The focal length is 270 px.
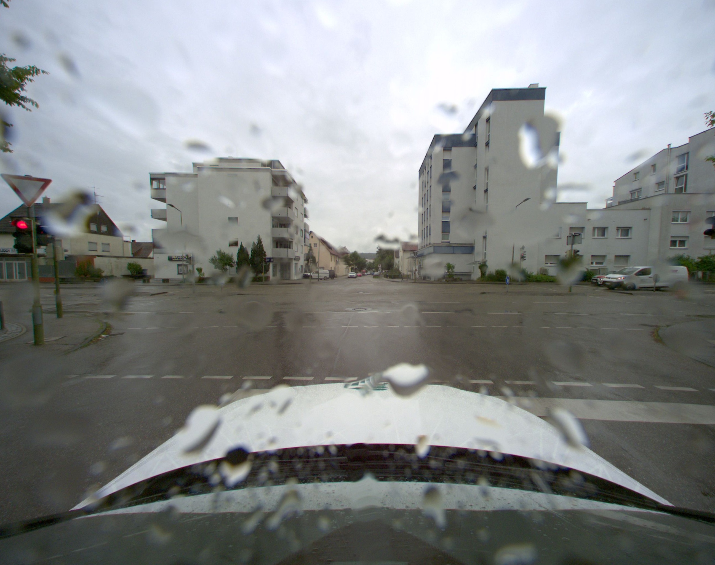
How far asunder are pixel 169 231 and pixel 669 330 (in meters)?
47.5

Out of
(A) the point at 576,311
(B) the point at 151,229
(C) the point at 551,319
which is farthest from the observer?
(B) the point at 151,229

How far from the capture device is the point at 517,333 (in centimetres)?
768

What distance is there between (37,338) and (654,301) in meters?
26.8

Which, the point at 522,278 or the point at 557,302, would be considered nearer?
the point at 557,302

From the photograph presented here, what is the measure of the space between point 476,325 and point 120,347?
33.5ft

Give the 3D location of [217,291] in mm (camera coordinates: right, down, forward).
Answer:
(-12596, 920, 23261)

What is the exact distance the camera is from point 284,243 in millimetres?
39976

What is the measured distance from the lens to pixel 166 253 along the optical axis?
115ft

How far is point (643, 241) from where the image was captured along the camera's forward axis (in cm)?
3101

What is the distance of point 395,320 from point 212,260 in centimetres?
3053

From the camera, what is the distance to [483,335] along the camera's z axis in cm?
739

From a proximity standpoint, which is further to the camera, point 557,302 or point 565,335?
point 557,302

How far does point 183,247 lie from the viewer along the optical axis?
37699 millimetres

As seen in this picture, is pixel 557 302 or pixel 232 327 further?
pixel 557 302

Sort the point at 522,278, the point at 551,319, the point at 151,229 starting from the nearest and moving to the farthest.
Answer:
the point at 551,319 < the point at 522,278 < the point at 151,229

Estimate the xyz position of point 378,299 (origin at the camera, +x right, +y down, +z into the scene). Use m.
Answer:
(1.03, 1.16, 16.79)

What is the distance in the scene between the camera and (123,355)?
233 inches

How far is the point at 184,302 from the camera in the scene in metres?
16.6

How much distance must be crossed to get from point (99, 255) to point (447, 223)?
164 feet

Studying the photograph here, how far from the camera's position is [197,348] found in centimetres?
641

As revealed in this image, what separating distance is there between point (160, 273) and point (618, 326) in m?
44.0

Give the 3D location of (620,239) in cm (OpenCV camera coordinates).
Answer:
(2998, -474, 3109)
